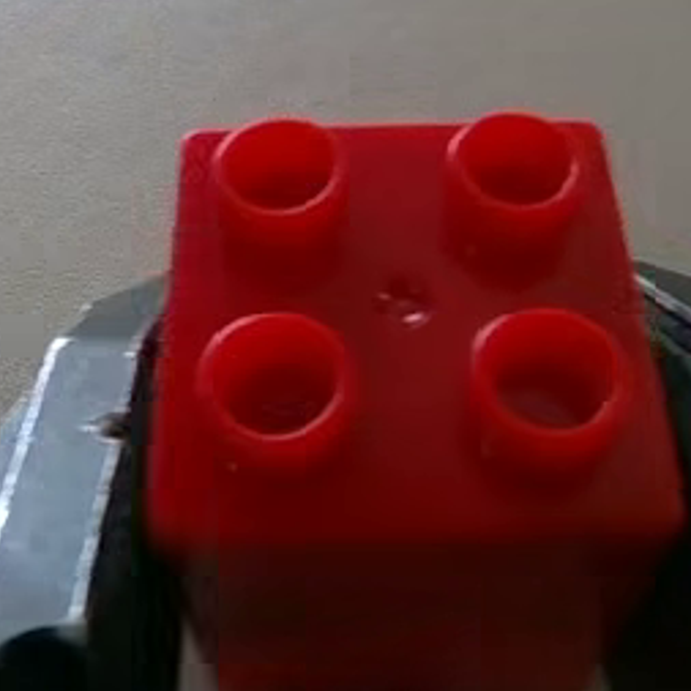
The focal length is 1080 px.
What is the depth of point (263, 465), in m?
0.063
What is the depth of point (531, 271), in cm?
7.1
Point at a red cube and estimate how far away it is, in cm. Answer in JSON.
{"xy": [402, 375], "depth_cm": 6.7}
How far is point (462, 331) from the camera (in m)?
0.069
